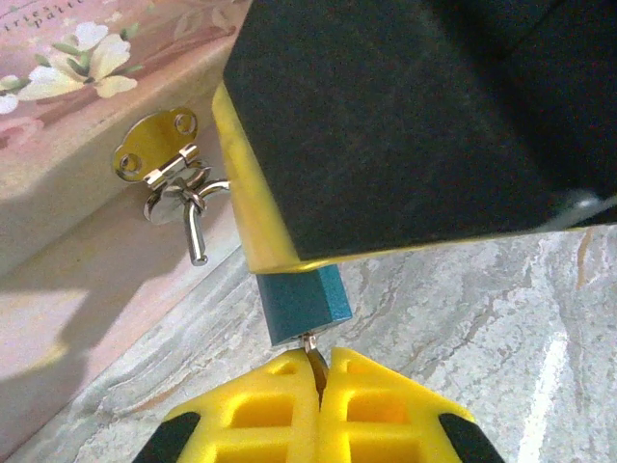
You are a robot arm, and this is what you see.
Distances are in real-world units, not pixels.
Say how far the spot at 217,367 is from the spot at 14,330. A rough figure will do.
6 cm
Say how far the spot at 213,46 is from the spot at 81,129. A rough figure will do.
4 cm
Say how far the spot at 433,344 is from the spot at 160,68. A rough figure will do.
12 cm
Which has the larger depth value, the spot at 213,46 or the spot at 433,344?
The spot at 433,344
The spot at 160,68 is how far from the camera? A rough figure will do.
9 cm
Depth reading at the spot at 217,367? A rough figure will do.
14 cm
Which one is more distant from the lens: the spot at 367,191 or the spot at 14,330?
The spot at 14,330
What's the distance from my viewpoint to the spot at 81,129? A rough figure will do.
8 cm
